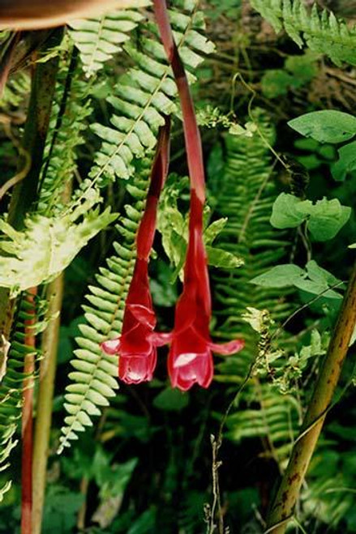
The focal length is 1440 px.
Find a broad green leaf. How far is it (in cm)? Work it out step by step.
Position in the image: (310, 212)
Opposite edges: (272, 210), (347, 220)
Size in pixels = √((347 - 272)² + (220 - 210)²) = 76 px
True size ≈ 7.0 cm
Distance = focal length · true size / size in pixels = 1440 · 7.0 / 76 = 132.6 cm
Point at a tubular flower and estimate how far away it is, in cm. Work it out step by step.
Position in the image: (138, 293)
Opposite edges: (130, 383), (167, 118)
Size in pixels = √((167 - 130)² + (383 - 118)²) = 268 px
True size ≈ 19.4 cm
Distance = focal length · true size / size in pixels = 1440 · 19.4 / 268 = 104.2 cm
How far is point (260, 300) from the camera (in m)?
1.904
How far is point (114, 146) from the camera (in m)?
1.247
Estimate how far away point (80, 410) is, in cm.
142.2
